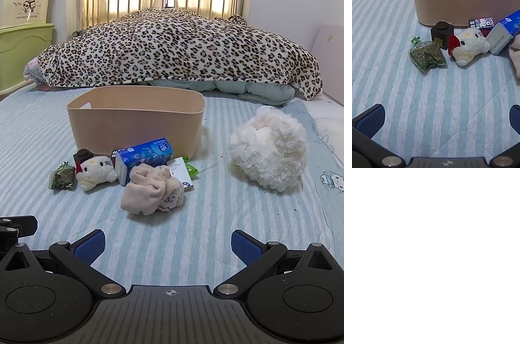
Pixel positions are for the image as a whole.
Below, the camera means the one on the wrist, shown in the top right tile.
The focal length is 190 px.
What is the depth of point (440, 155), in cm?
21.9
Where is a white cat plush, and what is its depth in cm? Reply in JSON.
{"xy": [469, 45], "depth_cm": 30.2}
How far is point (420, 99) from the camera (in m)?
0.28
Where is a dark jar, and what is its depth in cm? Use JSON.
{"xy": [442, 31], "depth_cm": 33.3}
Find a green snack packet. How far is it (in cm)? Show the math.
Position in the image: (427, 55)
Edge pixels: (409, 56), (439, 48)
Span in the image = sqrt((439 - 409)^2 + (56 - 48)^2) = 31 px
True span: about 5.2 cm
Depth = focal length * true span / span in the image = 190 * 5.2 / 31 = 31.9 cm
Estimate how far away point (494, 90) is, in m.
0.29
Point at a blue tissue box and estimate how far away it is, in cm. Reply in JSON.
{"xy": [511, 31], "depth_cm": 28.5}
